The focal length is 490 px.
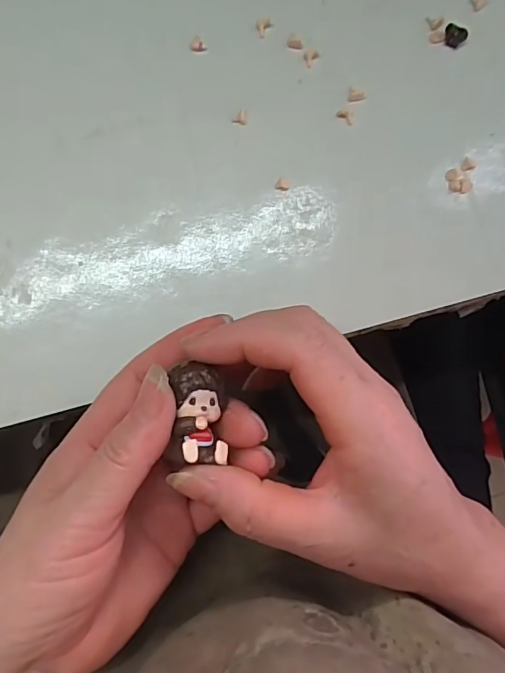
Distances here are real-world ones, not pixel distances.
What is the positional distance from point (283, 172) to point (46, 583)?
0.206 m

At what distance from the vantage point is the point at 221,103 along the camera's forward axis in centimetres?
25.1

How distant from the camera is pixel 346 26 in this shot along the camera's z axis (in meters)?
0.252

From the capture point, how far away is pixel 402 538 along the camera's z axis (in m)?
0.179

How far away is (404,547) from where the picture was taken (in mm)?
180

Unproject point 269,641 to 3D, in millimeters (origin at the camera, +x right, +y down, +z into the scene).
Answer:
(6, 104, 167)

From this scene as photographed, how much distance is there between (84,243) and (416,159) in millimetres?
175

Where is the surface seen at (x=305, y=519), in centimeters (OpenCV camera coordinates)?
(1.9, 6.6, 17.8)

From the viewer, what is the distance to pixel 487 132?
9.90 inches

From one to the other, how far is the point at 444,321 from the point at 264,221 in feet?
0.718

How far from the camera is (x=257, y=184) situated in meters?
0.251

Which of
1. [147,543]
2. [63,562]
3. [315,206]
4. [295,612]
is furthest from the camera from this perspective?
[315,206]

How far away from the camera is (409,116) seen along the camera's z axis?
0.251 m

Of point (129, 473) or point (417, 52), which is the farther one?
point (417, 52)

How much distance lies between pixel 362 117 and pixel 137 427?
0.624 ft

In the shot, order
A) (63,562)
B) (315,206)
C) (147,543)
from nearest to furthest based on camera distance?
(63,562), (147,543), (315,206)

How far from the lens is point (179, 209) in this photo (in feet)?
0.823

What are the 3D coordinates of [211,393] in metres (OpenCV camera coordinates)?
(-0.015, 0.021, 0.184)

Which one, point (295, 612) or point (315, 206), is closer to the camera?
point (295, 612)

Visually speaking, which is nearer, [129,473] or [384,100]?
[129,473]

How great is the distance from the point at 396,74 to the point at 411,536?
221 millimetres

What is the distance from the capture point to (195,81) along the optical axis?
0.821ft

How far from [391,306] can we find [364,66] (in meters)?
0.124
